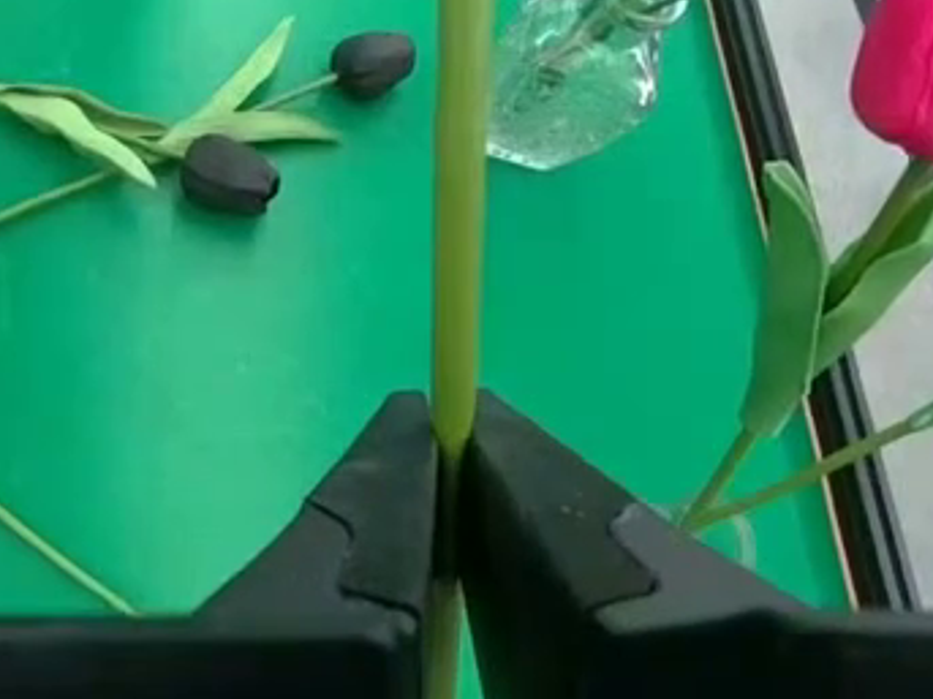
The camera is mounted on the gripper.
**Question:** If the pale green leaf seen at (792, 286) had to be moved to sit on the centre marker, should it go left or right?
**Answer:** left

**Question:** If the camera moved only as far as the pale green leaf seen at (792, 286) is away, would it still fall short of the small dark bud seen at (229, 183)?
**Answer:** yes

**Question:** Sweeping across the image from its right edge, which of the small dark bud seen at (229, 183) or the pale green leaf seen at (792, 286) would the gripper draw level with first?
**Answer:** the pale green leaf

**Question:** If the lens is focused on the small dark bud seen at (229, 183), should I tell the photographer to turn the focus nearer or farther to sharpen the pale green leaf seen at (792, 286)?
**Answer:** nearer

